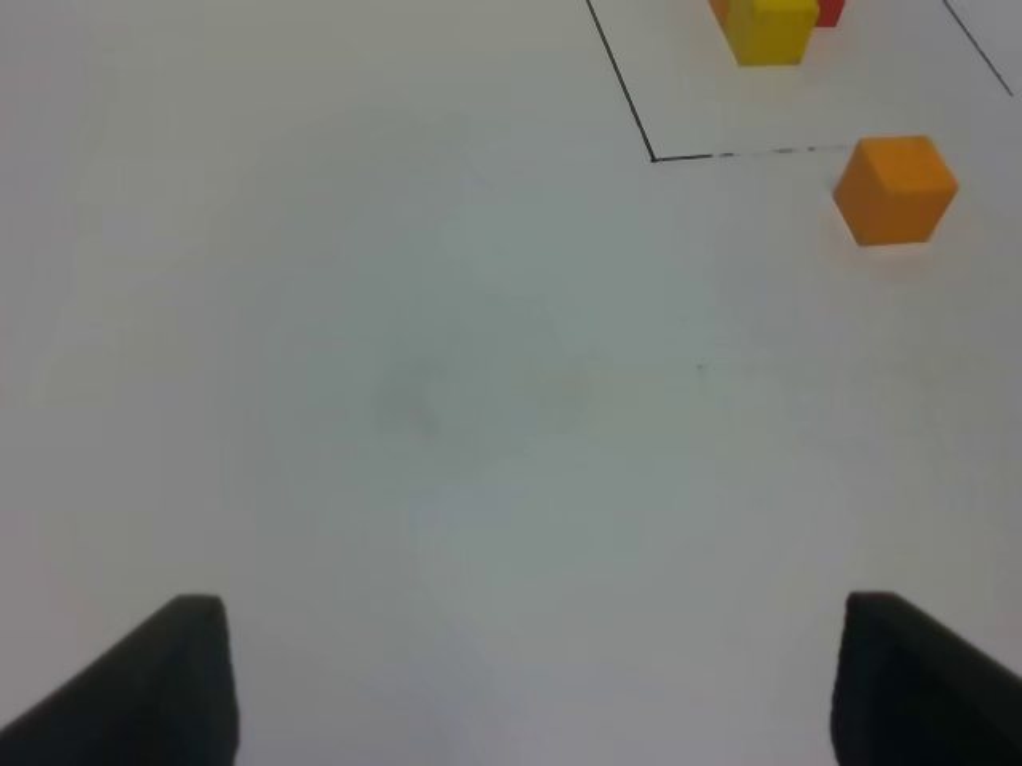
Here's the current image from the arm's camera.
**Let me know the depth of the orange cube.**
It's 19.0in away.

**Would a 6in slot accommodate the orange cube widthwise? Reply YES or NO.**
YES

